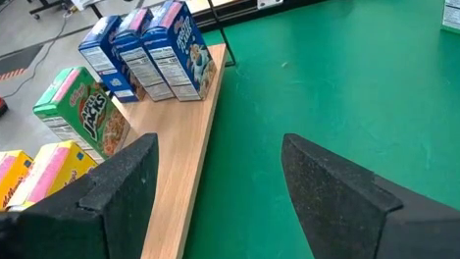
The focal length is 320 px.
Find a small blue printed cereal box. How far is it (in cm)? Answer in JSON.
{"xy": [98, 52], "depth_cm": 44.9}
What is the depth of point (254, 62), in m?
0.540
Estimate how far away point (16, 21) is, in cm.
450.1
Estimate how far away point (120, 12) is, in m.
3.318
